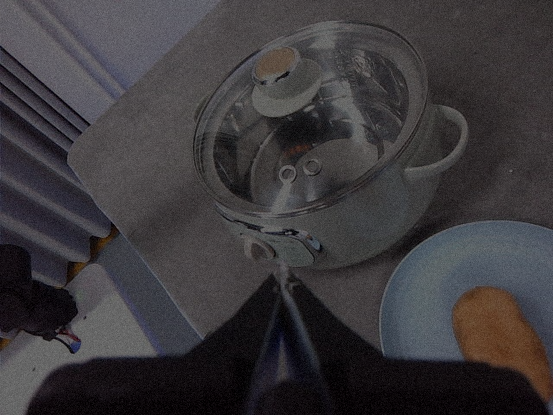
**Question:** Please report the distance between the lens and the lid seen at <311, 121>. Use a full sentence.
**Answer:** The depth of the lid seen at <311, 121> is 19.2 inches.

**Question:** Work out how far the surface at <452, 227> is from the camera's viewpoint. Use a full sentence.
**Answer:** The surface at <452, 227> has a depth from the camera of 14.7 inches.

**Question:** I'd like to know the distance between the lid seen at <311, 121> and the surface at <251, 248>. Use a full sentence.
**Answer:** The surface at <251, 248> lies at a distance from the lid seen at <311, 121> of about 8.1 inches.

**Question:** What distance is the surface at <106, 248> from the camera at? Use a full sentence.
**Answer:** The surface at <106, 248> is at a depth of 63.2 inches.

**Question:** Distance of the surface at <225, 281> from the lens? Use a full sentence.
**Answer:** From the lens, the surface at <225, 281> is about 18.7 inches away.

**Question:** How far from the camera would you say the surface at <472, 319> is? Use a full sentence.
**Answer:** The surface at <472, 319> sits 12.0 inches from the camera.

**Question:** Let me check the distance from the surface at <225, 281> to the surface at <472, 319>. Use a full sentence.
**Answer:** A string stretched from the surface at <225, 281> to the surface at <472, 319> would measure 10.9 inches.

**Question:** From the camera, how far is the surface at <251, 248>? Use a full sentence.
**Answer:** The camera depth at the surface at <251, 248> is 14.1 inches.

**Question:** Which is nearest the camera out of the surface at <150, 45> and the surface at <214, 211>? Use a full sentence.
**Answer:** Looking at the surface at <150, 45> and the surface at <214, 211>, what sits nearer the lens is the surface at <214, 211>.

